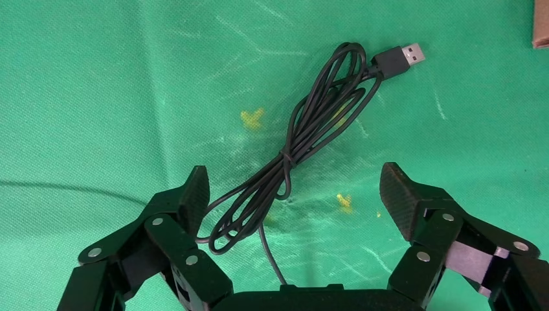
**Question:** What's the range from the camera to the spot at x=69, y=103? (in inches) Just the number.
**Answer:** 6.3

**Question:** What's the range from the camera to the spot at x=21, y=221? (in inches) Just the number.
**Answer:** 6.6

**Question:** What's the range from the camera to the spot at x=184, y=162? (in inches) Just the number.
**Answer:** 6.9

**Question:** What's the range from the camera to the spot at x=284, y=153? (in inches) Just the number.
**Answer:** 6.7

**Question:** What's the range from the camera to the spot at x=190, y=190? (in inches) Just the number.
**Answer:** 4.8

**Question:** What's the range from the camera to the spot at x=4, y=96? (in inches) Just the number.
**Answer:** 6.2

